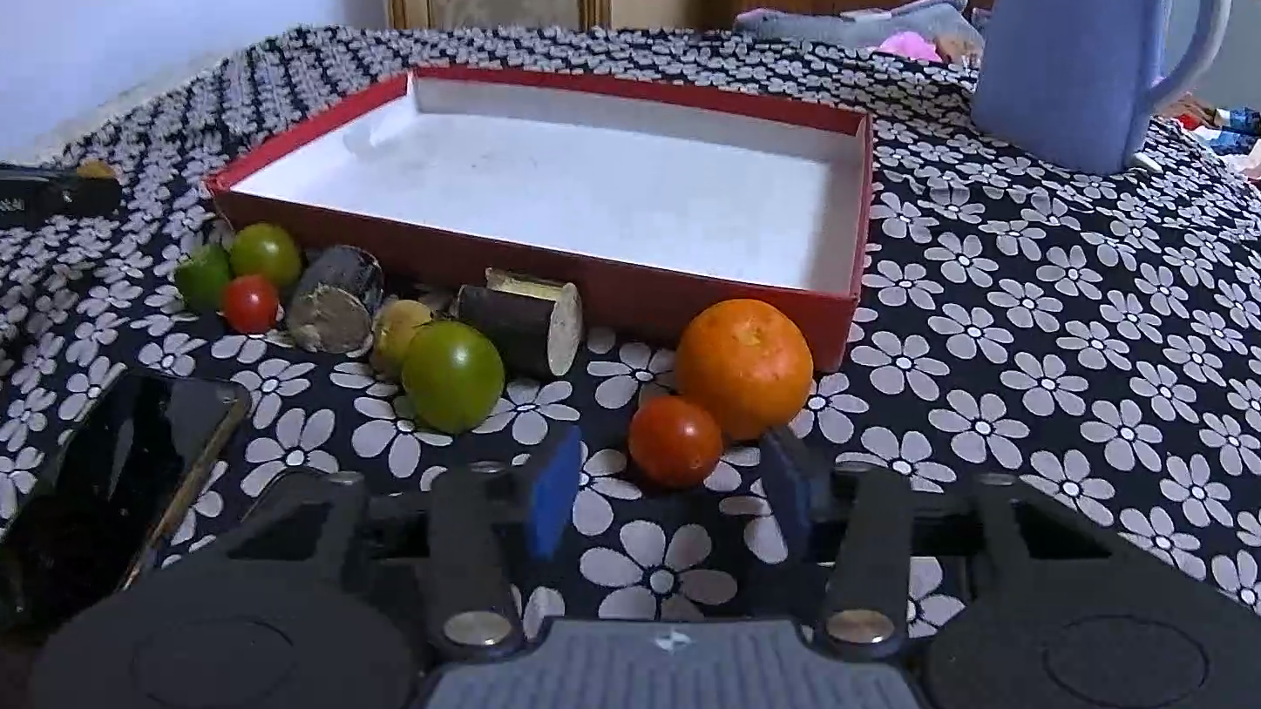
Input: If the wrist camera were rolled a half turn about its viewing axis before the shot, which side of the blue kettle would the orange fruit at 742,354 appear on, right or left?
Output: Right
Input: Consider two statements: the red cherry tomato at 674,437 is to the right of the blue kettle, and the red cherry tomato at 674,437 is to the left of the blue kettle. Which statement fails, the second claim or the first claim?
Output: The first claim
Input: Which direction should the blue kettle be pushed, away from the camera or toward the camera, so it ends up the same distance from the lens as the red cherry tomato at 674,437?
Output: Toward the camera
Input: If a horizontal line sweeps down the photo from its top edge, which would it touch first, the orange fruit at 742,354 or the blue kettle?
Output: The blue kettle
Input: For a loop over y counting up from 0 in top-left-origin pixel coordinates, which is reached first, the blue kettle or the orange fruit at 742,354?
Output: The blue kettle
